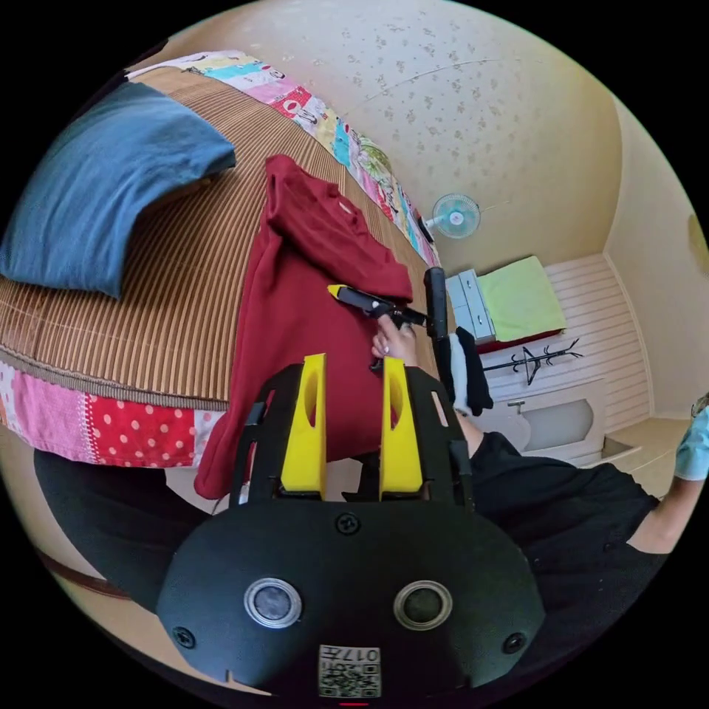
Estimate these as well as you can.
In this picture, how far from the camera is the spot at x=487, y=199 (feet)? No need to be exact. Roughly 4 feet.
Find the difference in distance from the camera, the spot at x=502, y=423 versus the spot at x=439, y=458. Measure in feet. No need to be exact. Roughly 7 feet.
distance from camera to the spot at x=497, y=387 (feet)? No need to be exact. Roughly 7 feet.
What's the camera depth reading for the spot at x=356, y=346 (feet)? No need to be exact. Roughly 1 foot.
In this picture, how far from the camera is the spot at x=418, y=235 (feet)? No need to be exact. Roughly 4 feet.
